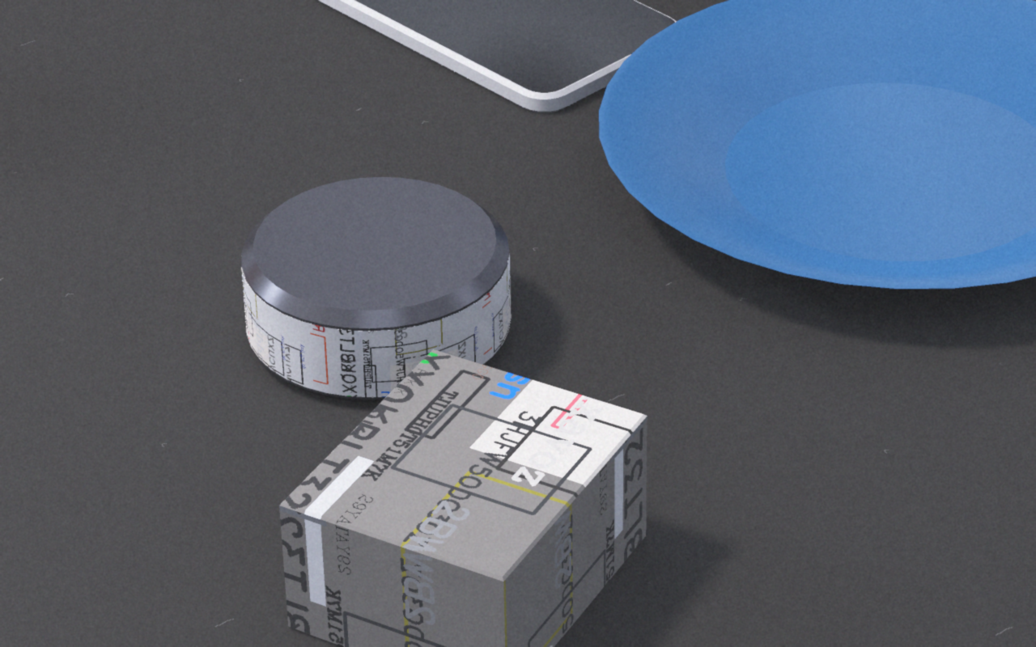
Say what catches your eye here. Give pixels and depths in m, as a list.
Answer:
- can (374, 285): 0.986 m

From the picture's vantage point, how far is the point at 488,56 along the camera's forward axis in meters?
1.155

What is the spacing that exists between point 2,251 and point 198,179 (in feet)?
0.250

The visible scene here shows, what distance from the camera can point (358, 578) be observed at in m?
0.879

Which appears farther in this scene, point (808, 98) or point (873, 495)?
point (808, 98)

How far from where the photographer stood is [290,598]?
35.35 inches

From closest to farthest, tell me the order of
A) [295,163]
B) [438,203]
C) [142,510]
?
[142,510] → [438,203] → [295,163]

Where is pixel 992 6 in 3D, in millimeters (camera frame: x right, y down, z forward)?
(172, -115, 1155)

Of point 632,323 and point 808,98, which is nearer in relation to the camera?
point 632,323

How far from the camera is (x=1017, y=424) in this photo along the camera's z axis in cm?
98.0

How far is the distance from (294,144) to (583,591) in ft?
0.909

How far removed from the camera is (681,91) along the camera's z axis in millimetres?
1121

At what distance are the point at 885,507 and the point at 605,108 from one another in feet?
0.695

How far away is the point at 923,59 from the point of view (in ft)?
3.766

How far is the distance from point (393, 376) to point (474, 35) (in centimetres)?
22.1

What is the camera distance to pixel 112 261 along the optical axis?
1.063m

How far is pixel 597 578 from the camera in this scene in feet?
2.989

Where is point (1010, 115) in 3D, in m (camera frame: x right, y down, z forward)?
(0.174, -0.074, 1.123)
